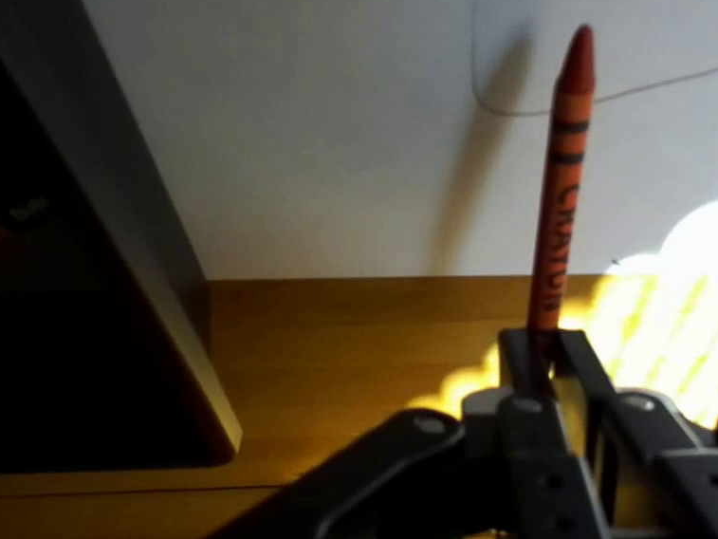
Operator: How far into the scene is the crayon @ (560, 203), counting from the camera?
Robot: roughly 13.0 centimetres
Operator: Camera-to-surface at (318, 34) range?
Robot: roughly 13.3 centimetres
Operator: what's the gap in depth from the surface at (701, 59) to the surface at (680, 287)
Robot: roughly 6.6 centimetres
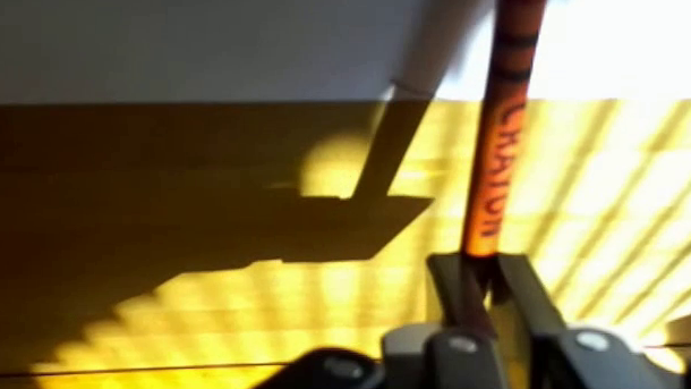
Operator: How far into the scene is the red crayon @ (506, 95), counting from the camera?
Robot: roughly 13.8 centimetres
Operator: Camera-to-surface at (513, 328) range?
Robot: roughly 13.9 centimetres
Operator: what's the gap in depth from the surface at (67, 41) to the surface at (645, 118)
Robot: roughly 3.2 centimetres
